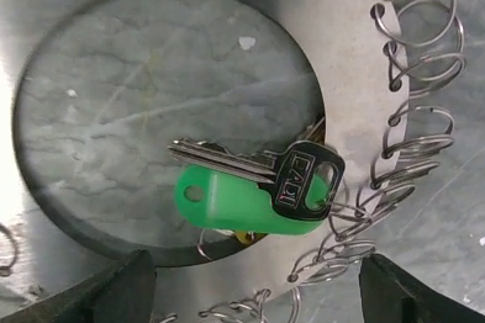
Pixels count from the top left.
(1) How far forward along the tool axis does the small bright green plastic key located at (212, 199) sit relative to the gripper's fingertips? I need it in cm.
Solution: 1.4 cm
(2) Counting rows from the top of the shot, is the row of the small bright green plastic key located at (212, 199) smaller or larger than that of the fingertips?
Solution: smaller
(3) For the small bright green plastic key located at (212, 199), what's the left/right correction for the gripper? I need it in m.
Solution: 0.016 m left
